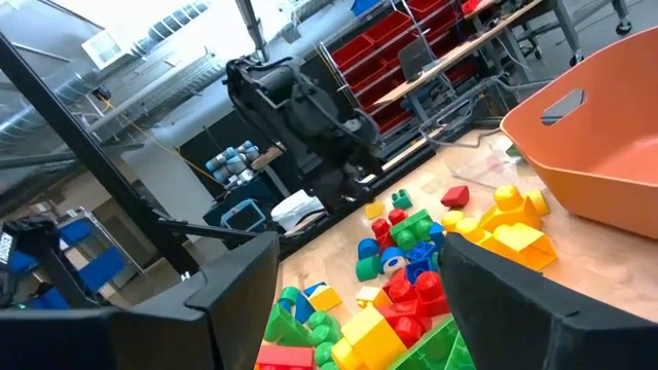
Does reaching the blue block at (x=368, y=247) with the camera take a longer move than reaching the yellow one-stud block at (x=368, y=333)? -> yes
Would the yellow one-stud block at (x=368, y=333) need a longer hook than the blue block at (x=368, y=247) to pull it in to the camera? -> no
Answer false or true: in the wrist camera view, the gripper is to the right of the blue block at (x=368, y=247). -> false
